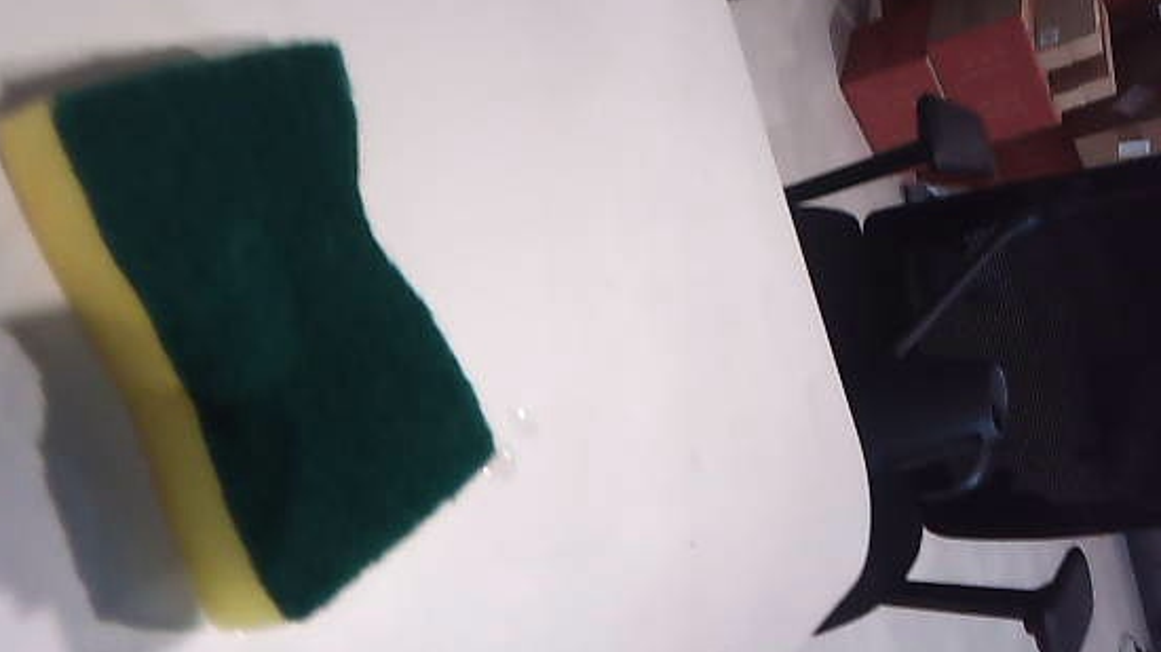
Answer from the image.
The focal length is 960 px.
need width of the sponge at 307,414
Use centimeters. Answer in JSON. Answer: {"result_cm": 6}
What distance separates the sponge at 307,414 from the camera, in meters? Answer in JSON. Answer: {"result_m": 0.19}
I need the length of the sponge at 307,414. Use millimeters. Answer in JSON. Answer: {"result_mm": 100}
